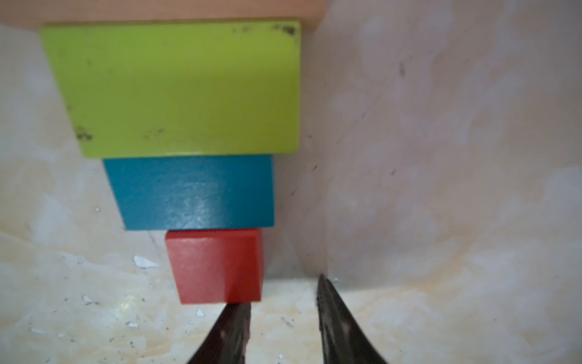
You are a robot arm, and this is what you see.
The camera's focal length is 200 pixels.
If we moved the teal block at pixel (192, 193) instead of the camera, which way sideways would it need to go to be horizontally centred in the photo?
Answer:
Right.
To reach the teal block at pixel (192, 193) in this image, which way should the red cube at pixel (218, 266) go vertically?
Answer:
Up.
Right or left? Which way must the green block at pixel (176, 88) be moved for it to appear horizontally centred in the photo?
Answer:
Right.
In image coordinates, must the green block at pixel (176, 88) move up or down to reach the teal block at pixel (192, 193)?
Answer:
Down.
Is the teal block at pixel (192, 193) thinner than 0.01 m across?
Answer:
Nope.
